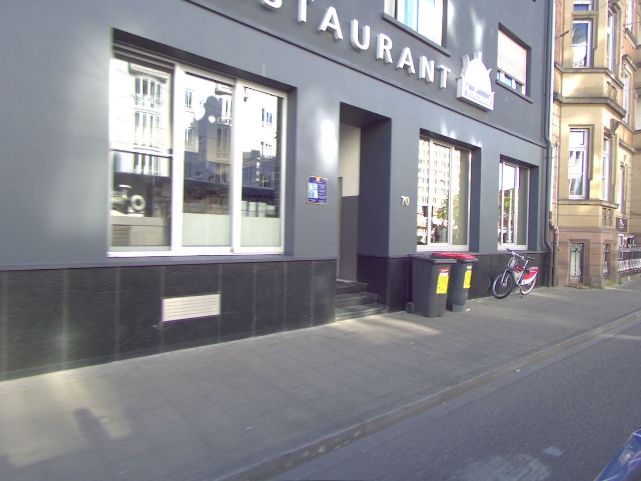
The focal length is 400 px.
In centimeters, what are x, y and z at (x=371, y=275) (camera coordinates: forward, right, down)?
(739, 95, 62)

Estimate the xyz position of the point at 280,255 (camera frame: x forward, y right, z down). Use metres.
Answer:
(5.48, -0.55, 0.20)

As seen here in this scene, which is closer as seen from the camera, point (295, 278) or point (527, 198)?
point (295, 278)

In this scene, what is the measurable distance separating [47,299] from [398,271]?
17.0 feet

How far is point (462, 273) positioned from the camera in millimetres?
7256

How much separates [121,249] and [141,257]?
25cm

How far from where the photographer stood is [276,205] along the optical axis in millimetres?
6034

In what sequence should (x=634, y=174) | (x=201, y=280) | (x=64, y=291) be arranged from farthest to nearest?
1. (x=634, y=174)
2. (x=201, y=280)
3. (x=64, y=291)

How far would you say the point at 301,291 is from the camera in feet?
18.6

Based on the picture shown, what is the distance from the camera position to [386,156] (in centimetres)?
707

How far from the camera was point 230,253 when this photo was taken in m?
5.23

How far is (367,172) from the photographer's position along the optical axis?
296 inches

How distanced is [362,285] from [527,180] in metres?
7.10

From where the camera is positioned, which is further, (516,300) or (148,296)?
(516,300)

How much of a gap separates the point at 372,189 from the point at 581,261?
881 cm

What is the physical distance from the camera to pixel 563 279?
11969 millimetres

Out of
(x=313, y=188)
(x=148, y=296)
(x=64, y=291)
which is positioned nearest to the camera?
(x=64, y=291)

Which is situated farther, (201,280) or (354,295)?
(354,295)

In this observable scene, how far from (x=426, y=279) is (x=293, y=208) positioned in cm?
270

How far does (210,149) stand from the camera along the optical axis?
7210mm

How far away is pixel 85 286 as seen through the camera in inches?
157

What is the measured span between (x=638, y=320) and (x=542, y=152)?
528 centimetres

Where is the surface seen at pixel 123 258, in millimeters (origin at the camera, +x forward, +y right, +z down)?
(4402, -2160, 188)
